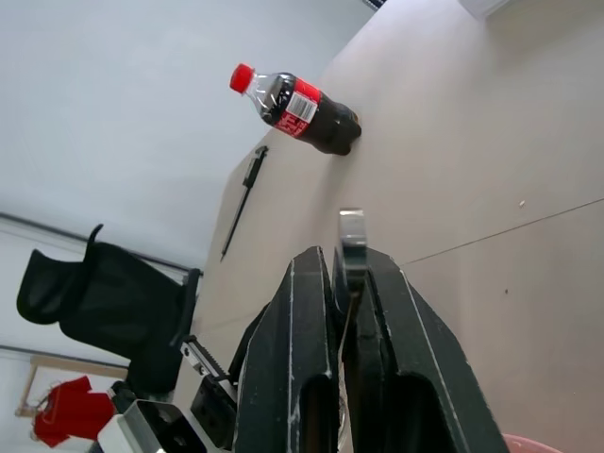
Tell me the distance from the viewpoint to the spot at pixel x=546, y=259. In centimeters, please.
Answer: The spot at pixel x=546, y=259 sits about 20.4cm away.
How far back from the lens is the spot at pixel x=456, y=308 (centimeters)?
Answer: Its depth is about 24.3cm.
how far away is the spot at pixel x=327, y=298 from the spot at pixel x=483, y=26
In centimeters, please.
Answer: They're about 34.2cm apart.
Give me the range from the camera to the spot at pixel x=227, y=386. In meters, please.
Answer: Roughly 0.238m.
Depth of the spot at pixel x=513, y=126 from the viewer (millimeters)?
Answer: Roughly 253mm.
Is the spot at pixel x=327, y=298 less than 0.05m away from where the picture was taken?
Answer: No.
